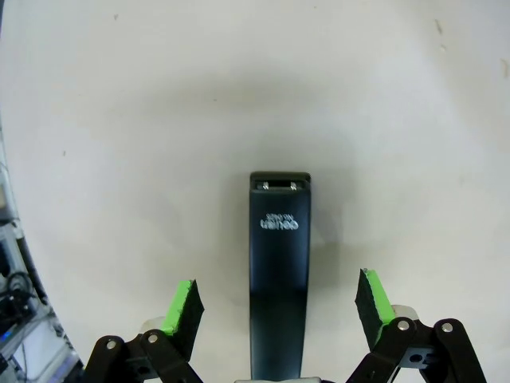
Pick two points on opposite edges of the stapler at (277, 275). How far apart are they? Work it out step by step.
Real size ≈ 2.8 cm
Opposite edges: (249, 275), (308, 275)
Size in pixels = 308 - 249 = 59 px
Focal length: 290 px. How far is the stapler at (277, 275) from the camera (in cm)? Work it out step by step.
Depth = focal length · real size / size in pixels = 290 · 2.8 / 59 = 13.8 cm
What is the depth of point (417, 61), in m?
0.14
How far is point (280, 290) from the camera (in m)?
0.13
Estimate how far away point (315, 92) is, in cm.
14.7
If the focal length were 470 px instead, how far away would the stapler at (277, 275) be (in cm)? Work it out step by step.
Depth = focal length · real size / size in pixels = 470 · 2.8 / 59 = 22.3 cm
